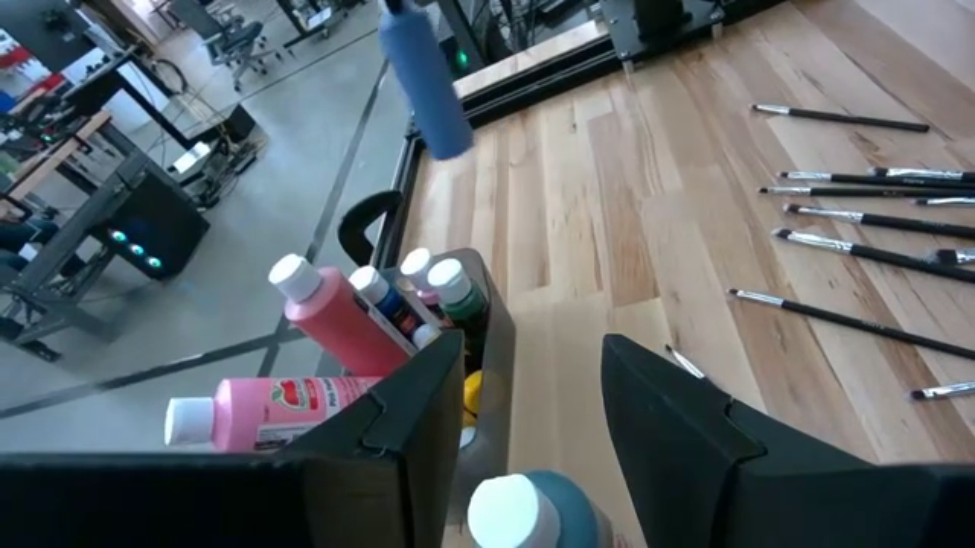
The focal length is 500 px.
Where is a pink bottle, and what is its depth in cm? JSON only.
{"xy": [329, 312], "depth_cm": 34.3}
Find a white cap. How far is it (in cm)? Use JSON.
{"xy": [512, 515], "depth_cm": 16.6}
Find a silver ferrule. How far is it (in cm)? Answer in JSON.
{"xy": [759, 297], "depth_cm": 35.0}
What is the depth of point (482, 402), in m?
0.343
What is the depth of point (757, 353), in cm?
32.7
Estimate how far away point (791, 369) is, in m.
0.312
